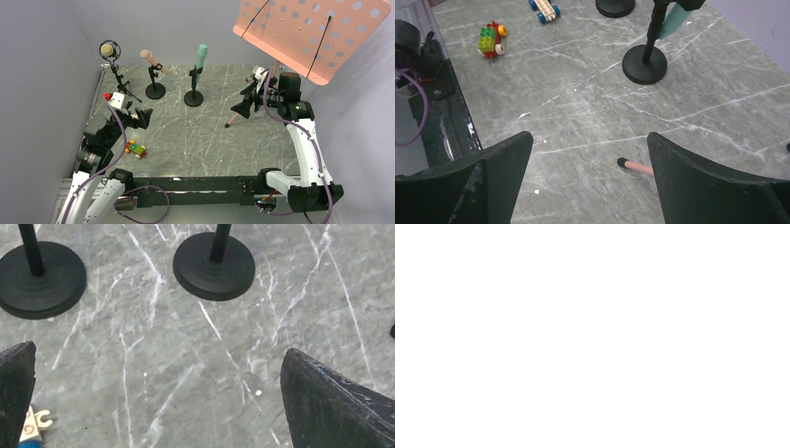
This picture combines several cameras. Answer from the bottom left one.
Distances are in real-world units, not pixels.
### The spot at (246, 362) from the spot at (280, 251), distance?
188 millimeters

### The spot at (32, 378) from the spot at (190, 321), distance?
379 millimeters

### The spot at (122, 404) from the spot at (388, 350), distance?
330 millimeters

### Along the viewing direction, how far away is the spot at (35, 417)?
409 millimeters

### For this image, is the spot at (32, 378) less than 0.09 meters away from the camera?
no

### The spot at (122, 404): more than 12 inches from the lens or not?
yes

